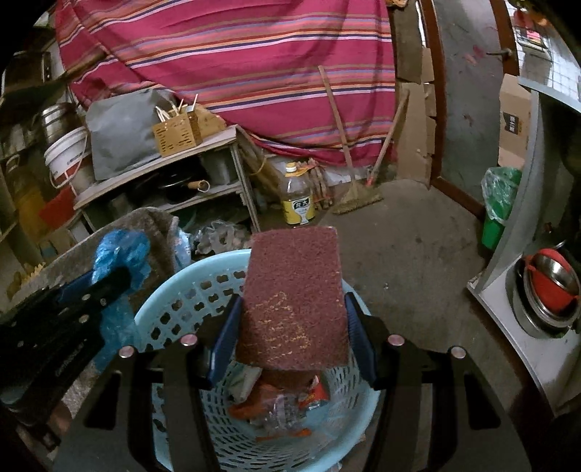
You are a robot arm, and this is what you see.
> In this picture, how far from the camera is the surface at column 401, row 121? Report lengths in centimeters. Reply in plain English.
It's roughly 118.9cm from the lens.
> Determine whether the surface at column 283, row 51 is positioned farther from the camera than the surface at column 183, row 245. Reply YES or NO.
YES.
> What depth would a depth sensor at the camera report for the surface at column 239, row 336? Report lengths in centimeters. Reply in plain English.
10.4cm from the camera.
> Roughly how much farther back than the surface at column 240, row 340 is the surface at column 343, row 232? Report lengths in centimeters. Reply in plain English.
Just about 98.0cm.
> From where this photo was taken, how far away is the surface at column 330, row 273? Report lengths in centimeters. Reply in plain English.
Somewhere near 12.0cm.
